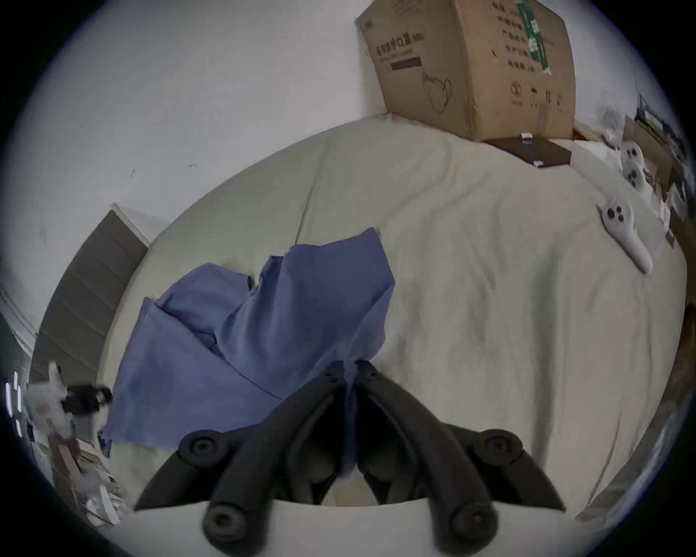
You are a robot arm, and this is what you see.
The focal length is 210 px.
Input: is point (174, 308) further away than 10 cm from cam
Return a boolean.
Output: true
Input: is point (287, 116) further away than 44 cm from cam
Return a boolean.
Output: true
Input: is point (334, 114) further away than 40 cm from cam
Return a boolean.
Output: true
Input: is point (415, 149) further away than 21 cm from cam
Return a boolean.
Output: true
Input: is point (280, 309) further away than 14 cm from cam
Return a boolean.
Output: true
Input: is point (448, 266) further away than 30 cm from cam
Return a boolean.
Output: false
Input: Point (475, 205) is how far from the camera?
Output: approximately 22.6 cm
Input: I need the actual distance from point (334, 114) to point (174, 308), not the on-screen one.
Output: approximately 92.5 cm
